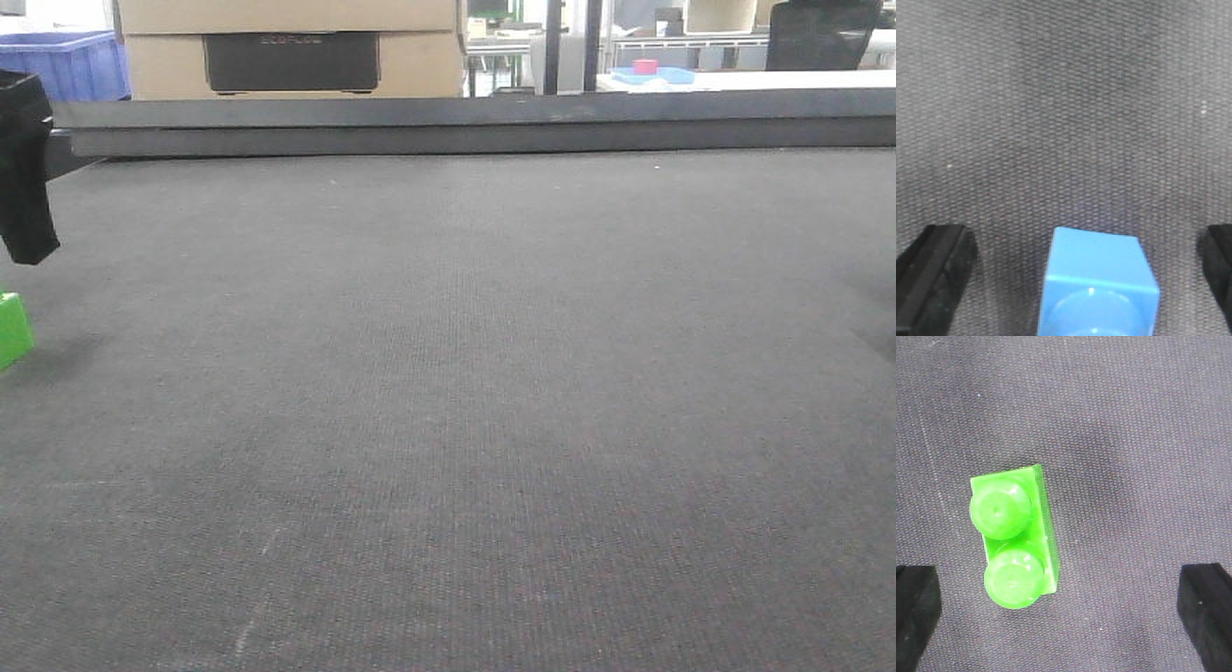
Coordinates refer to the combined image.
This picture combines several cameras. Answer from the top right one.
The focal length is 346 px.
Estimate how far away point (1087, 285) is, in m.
0.089
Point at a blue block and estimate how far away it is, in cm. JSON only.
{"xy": [1096, 263], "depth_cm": 10.3}
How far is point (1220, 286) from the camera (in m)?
0.097
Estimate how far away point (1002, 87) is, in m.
0.124
